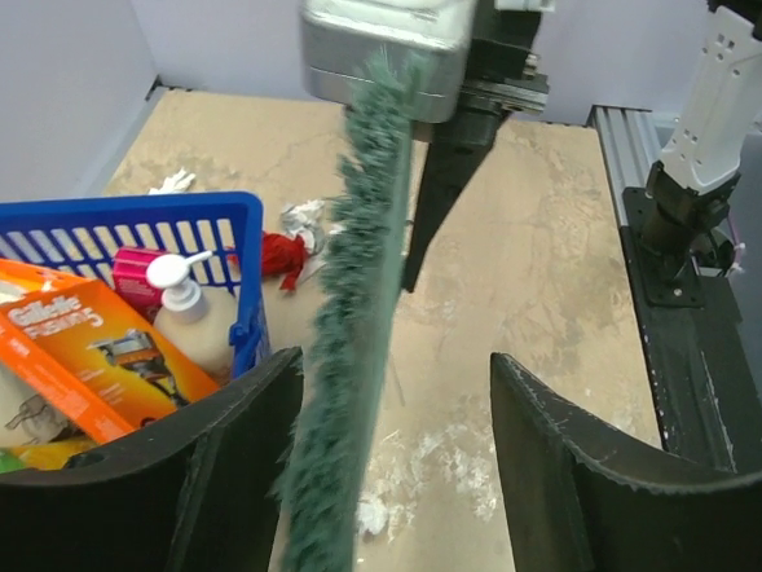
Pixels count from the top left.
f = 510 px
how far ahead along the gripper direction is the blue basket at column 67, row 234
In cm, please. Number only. 22.6
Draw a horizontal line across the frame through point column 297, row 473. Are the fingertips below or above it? above
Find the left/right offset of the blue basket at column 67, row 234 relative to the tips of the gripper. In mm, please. left 285
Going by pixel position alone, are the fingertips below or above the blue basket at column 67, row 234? below
